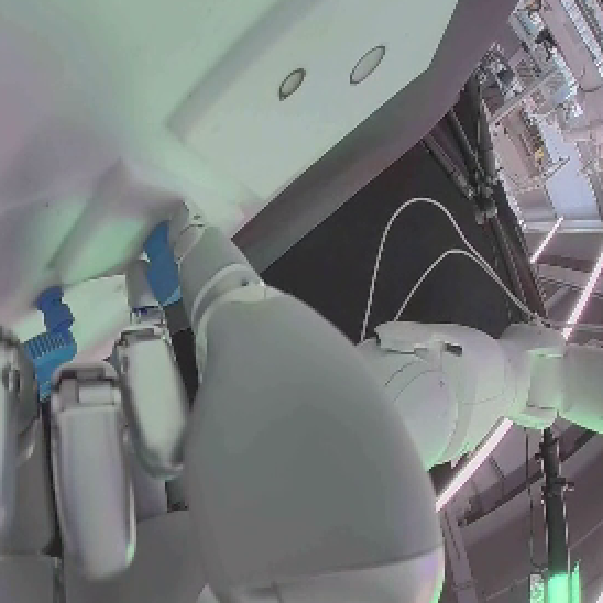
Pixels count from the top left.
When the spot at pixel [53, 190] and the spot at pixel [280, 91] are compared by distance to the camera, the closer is the spot at pixel [53, 190].
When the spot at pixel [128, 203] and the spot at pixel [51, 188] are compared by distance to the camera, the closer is the spot at pixel [51, 188].
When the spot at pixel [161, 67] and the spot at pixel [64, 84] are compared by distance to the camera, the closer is the spot at pixel [64, 84].
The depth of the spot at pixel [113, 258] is 11.4 centimeters.
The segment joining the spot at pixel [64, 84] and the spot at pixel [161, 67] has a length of 2.8 centimeters.
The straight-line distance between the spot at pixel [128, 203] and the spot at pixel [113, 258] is 3.2 centimeters.
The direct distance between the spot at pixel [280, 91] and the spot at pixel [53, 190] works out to 8.6 centimeters.
